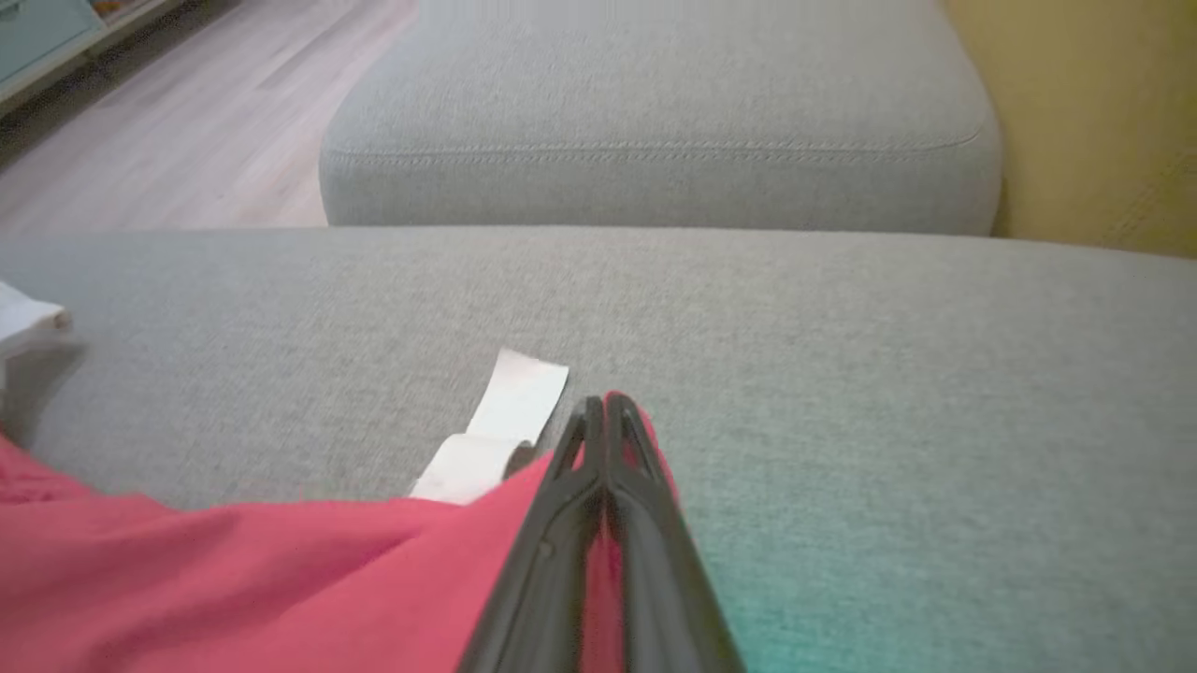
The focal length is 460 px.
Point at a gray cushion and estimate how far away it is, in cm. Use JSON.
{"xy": [762, 115], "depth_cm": 30.5}
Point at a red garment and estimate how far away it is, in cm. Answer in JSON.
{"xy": [143, 580], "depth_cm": 11.7}
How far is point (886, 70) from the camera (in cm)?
31.4
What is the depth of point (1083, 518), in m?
0.116
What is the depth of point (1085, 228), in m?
0.276
